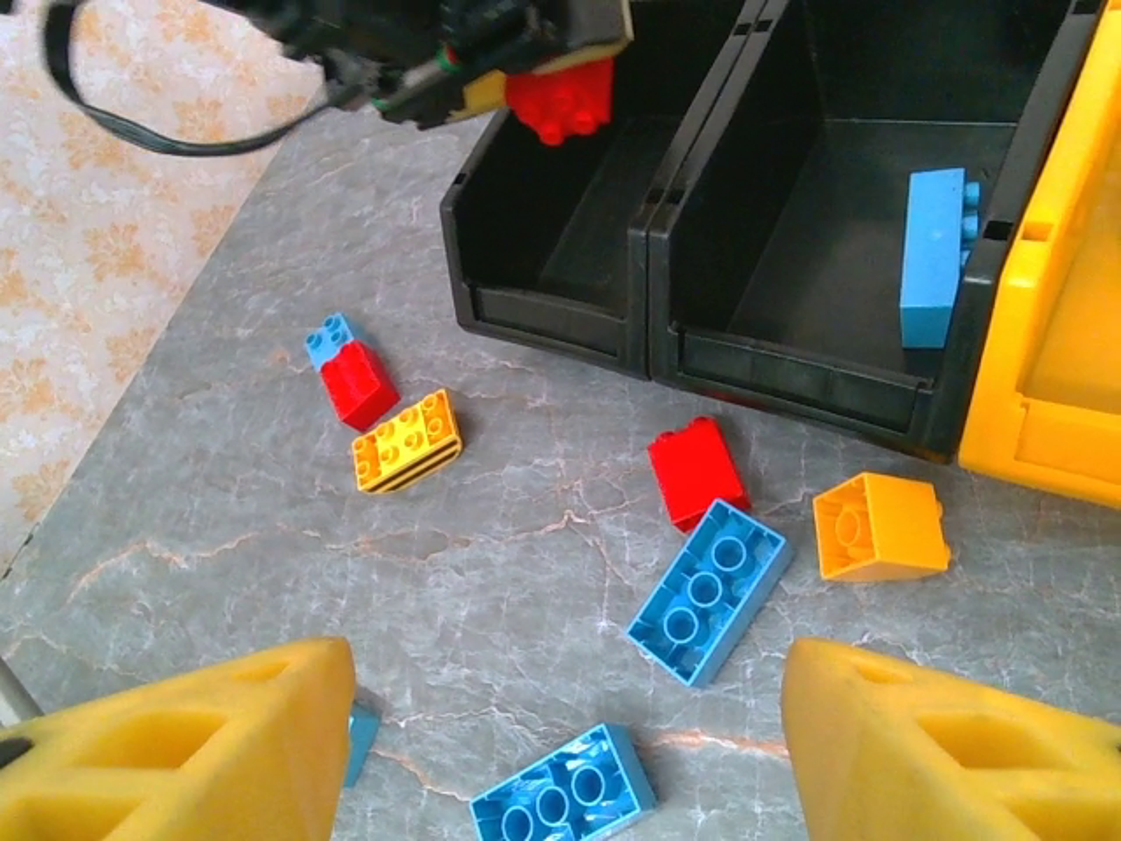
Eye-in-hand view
- which way does the yellow bin at x=1044, y=410 move in the image to get to the blue lego at x=943, y=200, up or down?
[a] up [b] down
- [a] up
- Can you tell whether the yellow bin at x=1044, y=410 is farther from the camera or closer to it than the orange-yellow brick at x=407, y=447?
[a] farther [b] closer
- [b] closer
- The blue brick at x=729, y=565 is fixed in place; which horizontal direction should the orange-yellow brick at x=407, y=447 be shifted to reach it?
[a] left [b] right
- [b] right
- Determine if the blue lego at x=943, y=200 sits right or left of the orange-yellow brick at x=407, y=447 in the picture.
[a] left [b] right
- [b] right
- Does the yellow bin at x=1044, y=410 appear to the left or to the right of the orange-yellow brick at x=407, y=447 in the frame?
[a] right [b] left
- [a] right
- Is a gripper opening of 0.06 m too small to fit around the blue brick at x=729, y=565?
[a] No [b] Yes
- [a] No
- Is the orange-yellow brick at x=407, y=447 too wide for the fingers, given they open to 0.05 m?
[a] No [b] Yes
- [a] No
- The blue brick at x=729, y=565 is the goal: which vertical direction on screen gets the yellow bin at x=1044, y=410 there?
[a] down [b] up
- [a] down
